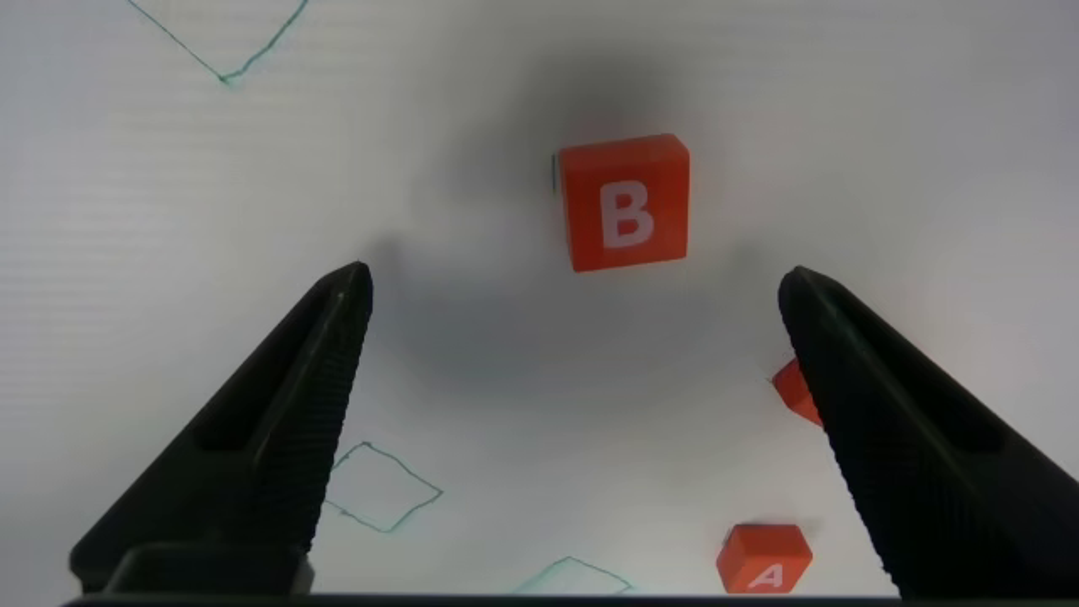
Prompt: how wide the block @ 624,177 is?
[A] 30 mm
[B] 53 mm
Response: [A]

